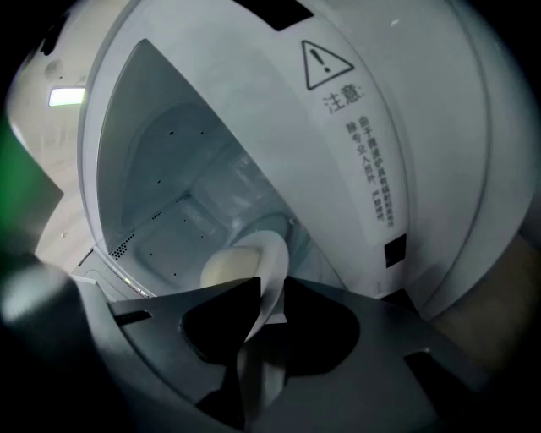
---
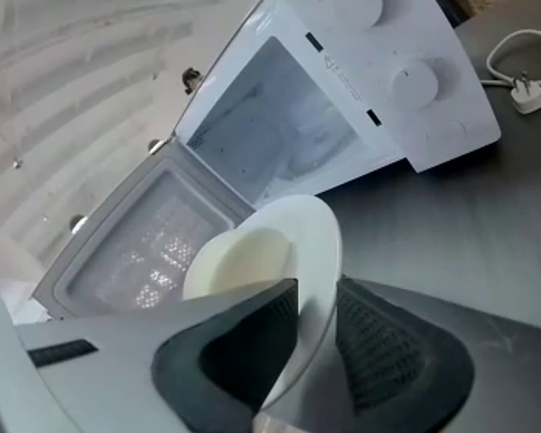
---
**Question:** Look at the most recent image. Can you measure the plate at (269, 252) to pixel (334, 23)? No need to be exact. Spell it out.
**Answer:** Eighteen centimetres.

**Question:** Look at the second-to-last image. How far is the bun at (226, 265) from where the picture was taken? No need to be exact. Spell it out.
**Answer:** Thirteen centimetres.

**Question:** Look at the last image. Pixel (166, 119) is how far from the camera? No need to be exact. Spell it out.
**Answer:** Four hundred seventy-seven centimetres.

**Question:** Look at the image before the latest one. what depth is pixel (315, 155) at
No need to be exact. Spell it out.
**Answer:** Three centimetres.

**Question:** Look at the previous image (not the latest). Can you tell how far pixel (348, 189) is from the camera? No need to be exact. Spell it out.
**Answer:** Three centimetres.

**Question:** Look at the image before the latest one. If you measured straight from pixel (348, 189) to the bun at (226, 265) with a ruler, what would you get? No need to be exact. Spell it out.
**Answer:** Thirteen centimetres.

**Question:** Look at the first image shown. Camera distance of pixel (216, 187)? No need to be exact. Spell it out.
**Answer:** Thirty-three centimetres.

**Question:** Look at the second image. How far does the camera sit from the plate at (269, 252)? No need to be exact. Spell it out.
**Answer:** Fourteen centimetres.

